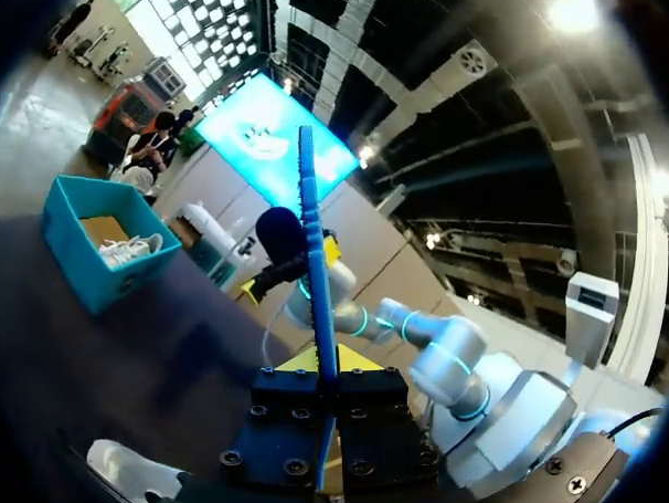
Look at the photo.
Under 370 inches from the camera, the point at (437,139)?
Yes
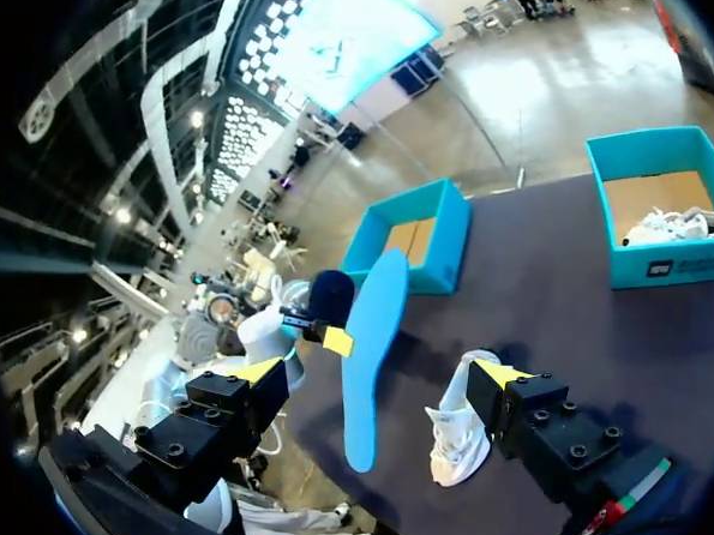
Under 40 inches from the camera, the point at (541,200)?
Yes
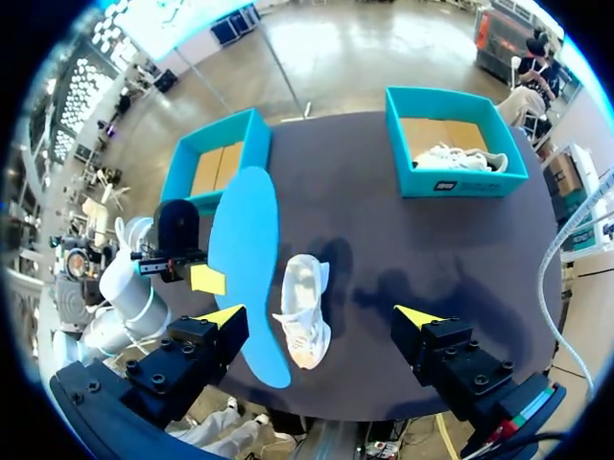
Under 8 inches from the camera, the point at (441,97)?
No
